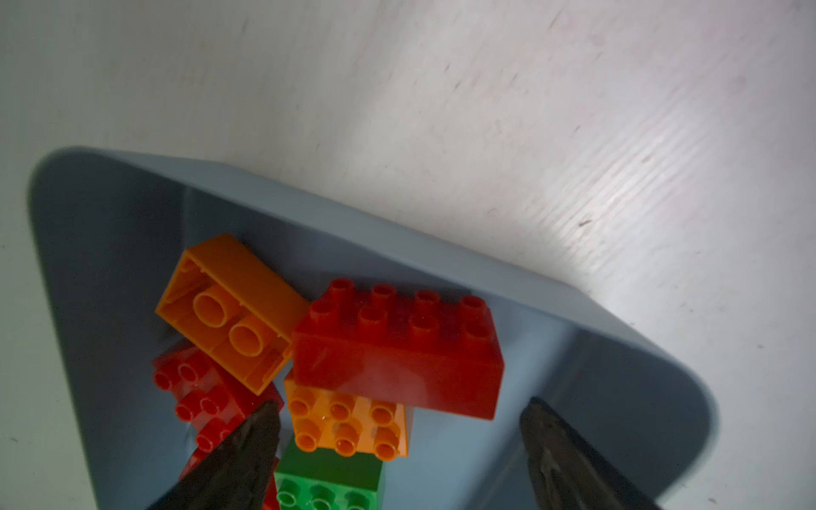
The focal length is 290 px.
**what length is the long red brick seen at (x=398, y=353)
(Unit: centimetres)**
around 6.5cm

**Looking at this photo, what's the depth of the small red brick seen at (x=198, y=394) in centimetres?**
around 12.4cm

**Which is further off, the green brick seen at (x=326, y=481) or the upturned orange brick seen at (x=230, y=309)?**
the green brick

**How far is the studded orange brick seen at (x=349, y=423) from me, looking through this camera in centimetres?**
around 11.2cm

